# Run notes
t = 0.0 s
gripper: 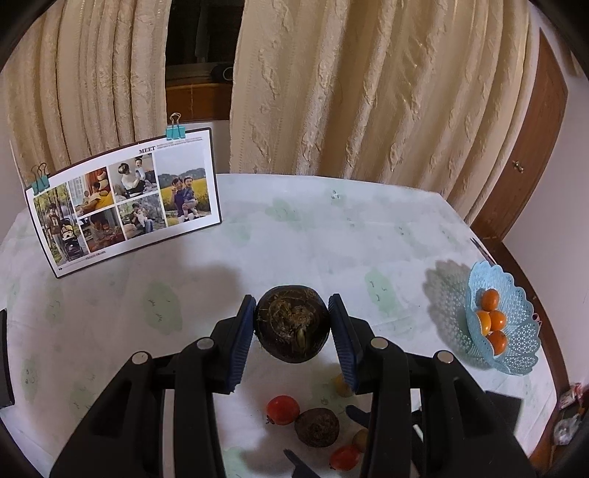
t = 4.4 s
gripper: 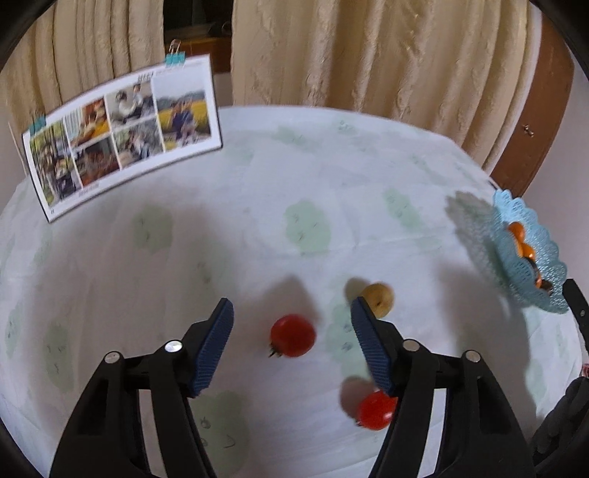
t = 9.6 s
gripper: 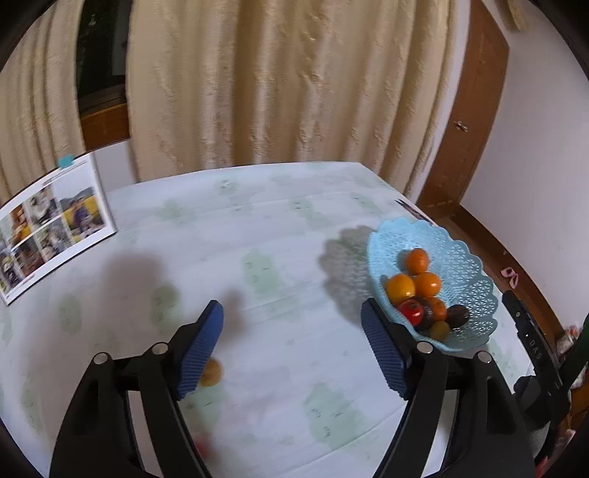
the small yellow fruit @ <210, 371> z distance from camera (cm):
16.4
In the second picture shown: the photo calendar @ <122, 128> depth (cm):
19.7
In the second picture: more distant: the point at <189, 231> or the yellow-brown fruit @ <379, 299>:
point at <189, 231>
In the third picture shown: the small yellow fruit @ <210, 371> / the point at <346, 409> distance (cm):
13.0
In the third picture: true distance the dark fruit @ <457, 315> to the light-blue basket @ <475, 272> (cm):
9.6
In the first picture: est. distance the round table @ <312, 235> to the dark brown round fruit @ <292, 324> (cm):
24.6
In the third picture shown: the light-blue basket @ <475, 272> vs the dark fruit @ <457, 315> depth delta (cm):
4.3
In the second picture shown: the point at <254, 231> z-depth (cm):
20.2
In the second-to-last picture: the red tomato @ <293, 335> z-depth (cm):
12.8
